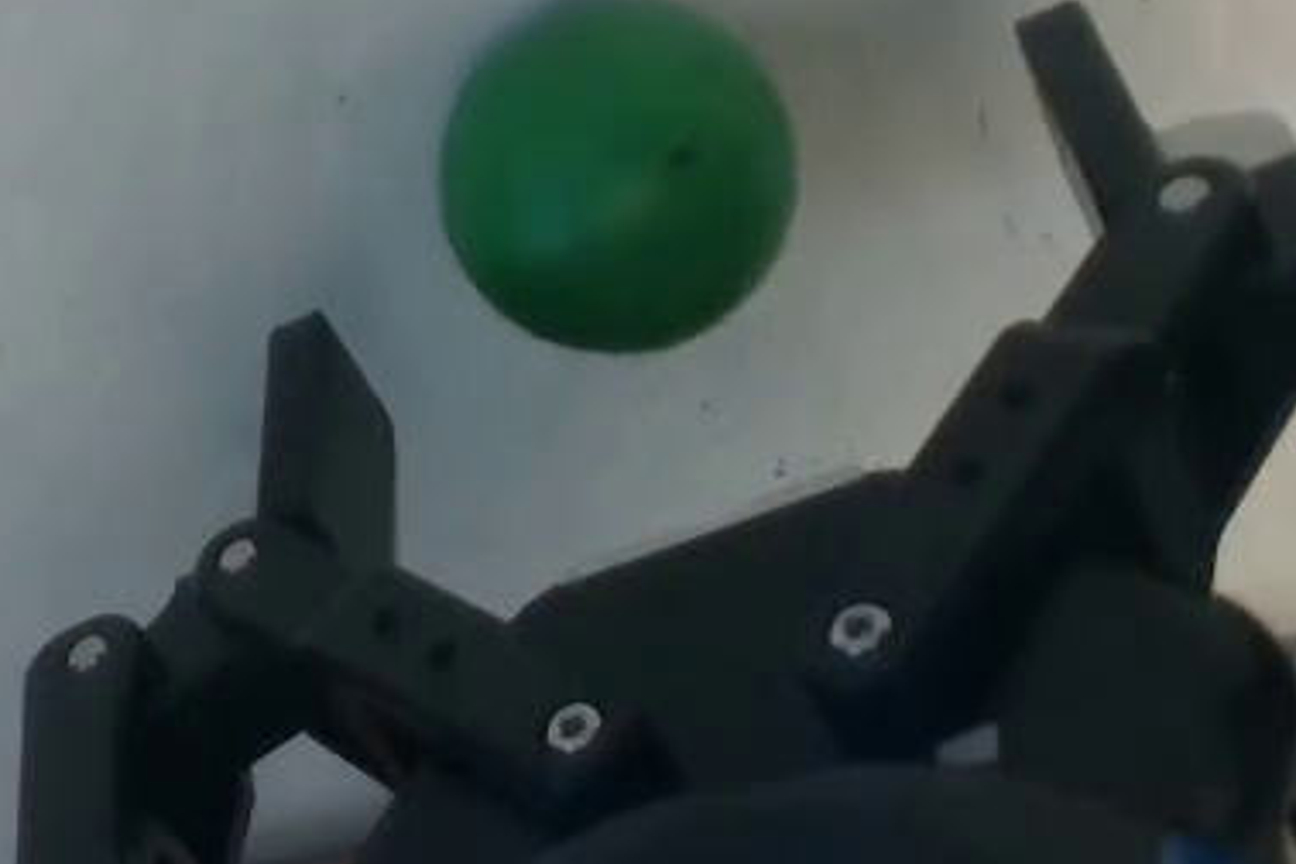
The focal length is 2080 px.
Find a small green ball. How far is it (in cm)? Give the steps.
Pixel: (615, 173)
Opposite edges: (440, 171), (793, 171)
Apparent size = 793 - 440 = 353 px
Actual size ≈ 4.3 cm
Distance from the camera = focal length × actual size / apparent size = 2080 × 4.3 / 353 = 25.3 cm
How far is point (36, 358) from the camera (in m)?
0.308
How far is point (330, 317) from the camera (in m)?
0.301
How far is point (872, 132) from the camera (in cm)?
27.8
